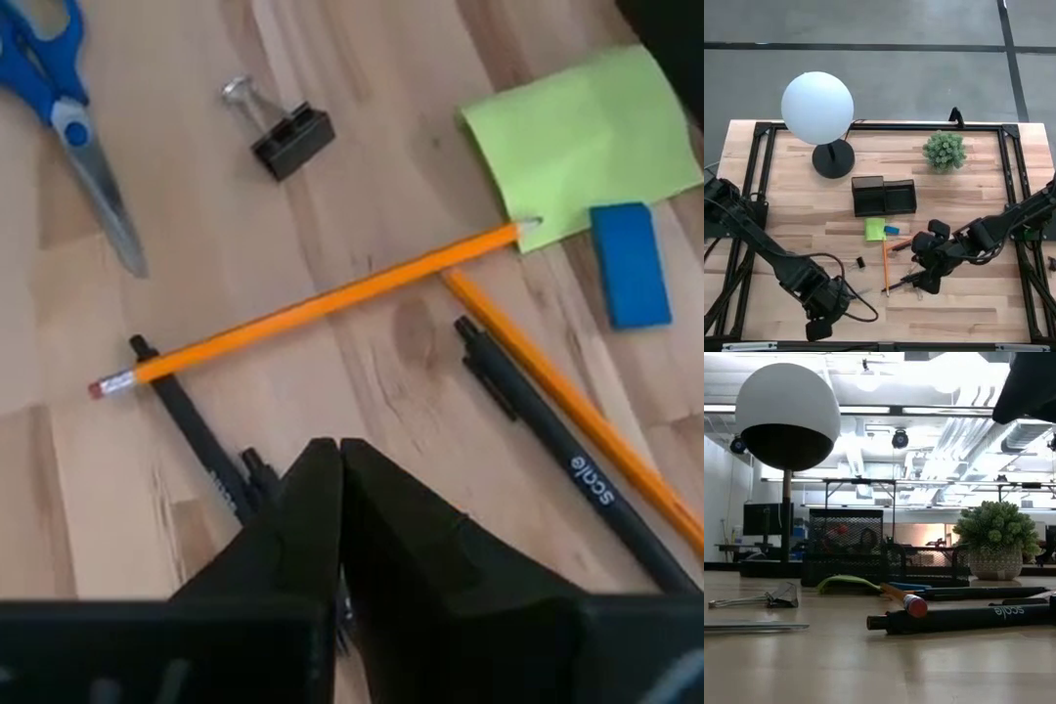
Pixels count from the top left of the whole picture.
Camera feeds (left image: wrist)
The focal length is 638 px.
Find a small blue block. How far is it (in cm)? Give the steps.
Position in the image: (634, 263)
Endpoints: (619, 204), (641, 328)
Apparent size = sqrt((641 - 619)^2 + (328 - 204)^2) = 126 px
Actual size: about 4.9 cm
Distance = focal length * actual size / apparent size = 638 * 4.9 / 126 = 24.8 cm
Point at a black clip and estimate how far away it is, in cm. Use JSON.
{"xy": [284, 134], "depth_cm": 27.6}
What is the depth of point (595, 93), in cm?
24.5
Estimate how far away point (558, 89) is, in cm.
24.7
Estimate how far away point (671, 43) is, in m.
0.247
